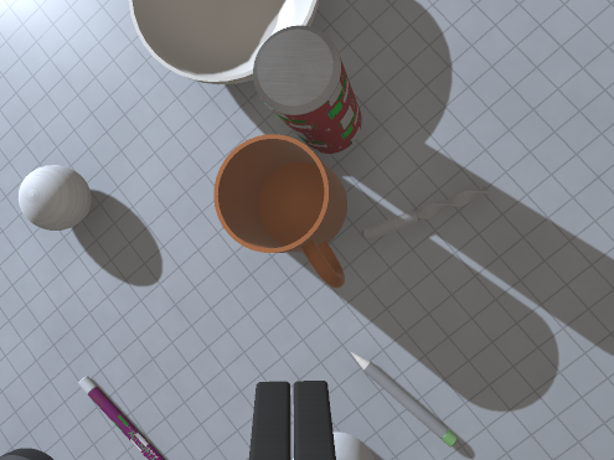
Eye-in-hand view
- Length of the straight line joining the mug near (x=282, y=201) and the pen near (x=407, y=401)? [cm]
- Somewhere around 18.8 centimetres.
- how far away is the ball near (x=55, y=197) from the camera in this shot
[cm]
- I'd estimate 41.9 centimetres.
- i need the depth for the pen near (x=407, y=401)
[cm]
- Roughly 39.8 centimetres.
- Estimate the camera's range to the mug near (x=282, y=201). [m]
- The mug near (x=282, y=201) sits about 0.429 metres away.
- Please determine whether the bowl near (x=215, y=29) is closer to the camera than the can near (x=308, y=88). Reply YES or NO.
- NO.
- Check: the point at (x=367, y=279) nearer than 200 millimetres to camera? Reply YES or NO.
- NO.
